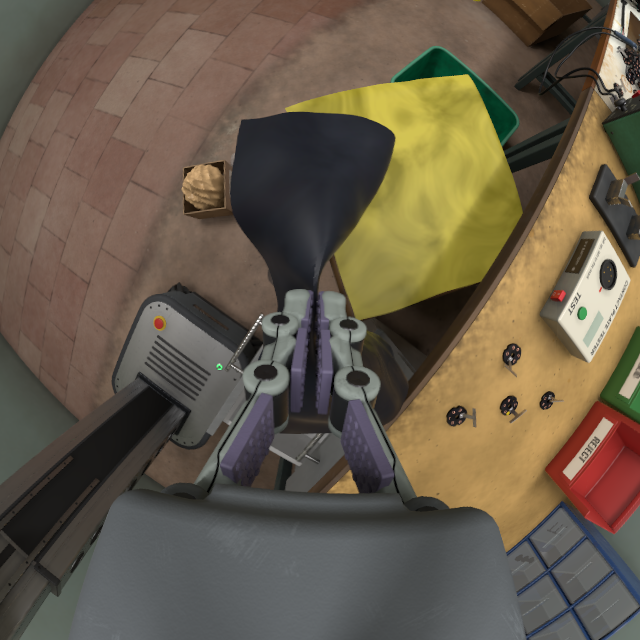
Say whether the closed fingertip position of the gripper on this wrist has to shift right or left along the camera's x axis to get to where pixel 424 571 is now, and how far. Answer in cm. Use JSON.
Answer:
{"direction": "right", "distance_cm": 2.0}

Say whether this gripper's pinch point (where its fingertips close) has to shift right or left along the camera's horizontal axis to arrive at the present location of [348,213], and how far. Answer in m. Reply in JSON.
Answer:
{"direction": "right", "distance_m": 0.019}

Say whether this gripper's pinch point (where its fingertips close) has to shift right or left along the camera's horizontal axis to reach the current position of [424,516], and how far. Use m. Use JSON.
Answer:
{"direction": "right", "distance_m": 0.022}

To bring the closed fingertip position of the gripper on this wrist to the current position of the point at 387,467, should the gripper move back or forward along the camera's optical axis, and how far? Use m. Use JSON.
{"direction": "back", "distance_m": 0.072}

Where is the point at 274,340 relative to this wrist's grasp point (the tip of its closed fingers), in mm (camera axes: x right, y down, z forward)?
(-15, 4, -23)

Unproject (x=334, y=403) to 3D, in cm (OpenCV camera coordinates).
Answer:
(0.5, 2.7, 9.6)

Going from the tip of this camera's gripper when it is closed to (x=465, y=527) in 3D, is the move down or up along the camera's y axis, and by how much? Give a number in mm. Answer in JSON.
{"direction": "down", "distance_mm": 33}

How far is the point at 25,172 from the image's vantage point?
0.921m

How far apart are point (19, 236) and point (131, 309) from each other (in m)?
0.929

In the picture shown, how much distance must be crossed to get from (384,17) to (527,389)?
148.4cm

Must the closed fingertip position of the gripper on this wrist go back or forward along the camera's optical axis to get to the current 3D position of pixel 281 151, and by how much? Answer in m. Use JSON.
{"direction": "forward", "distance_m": 0.022}

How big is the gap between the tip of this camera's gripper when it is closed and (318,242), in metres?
0.043

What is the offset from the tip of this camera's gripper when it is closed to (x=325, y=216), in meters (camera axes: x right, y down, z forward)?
(0.006, -0.057, 0.009)

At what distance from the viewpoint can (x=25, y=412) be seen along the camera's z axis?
93.8 cm

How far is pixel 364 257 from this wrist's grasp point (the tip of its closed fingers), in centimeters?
33.5

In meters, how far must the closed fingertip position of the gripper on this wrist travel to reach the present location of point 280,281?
0.057

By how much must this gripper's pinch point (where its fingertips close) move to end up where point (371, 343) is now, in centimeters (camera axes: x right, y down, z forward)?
(4.7, 1.7, 11.7)

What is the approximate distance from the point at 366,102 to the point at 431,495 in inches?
23.95

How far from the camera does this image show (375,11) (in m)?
0.804

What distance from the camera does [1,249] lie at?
1000mm
